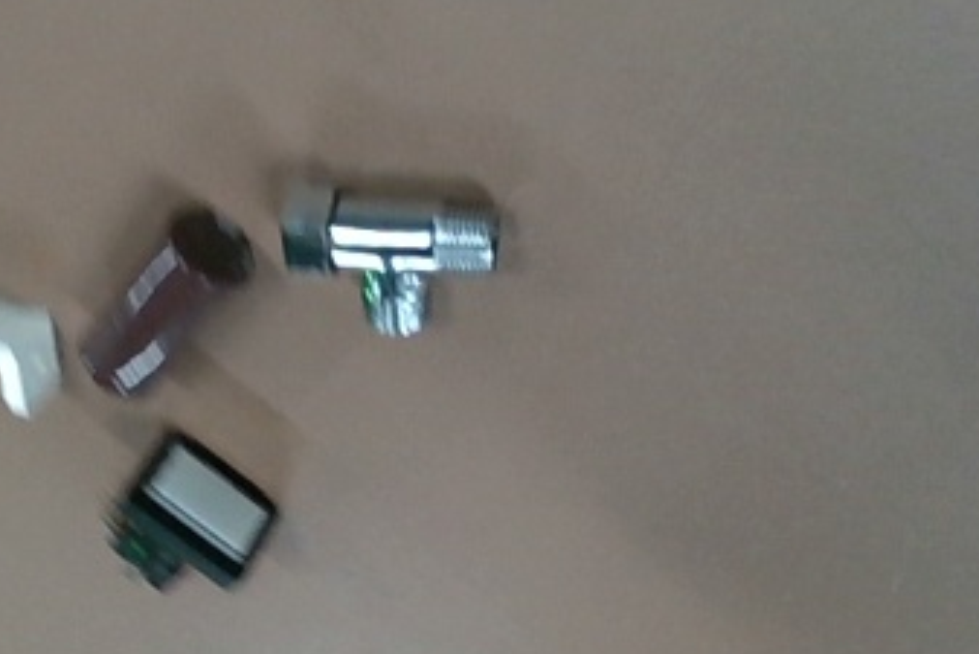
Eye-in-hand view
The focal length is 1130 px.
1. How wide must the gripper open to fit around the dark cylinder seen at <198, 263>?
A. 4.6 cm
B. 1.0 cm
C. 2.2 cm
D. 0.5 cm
C.
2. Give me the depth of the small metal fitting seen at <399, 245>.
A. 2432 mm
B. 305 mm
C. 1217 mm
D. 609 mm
B.
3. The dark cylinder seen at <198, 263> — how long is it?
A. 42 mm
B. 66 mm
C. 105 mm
B.
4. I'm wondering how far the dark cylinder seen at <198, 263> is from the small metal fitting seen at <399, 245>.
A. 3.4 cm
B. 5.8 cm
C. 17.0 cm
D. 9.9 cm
B.
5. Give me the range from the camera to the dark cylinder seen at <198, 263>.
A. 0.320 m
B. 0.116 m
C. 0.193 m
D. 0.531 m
A.
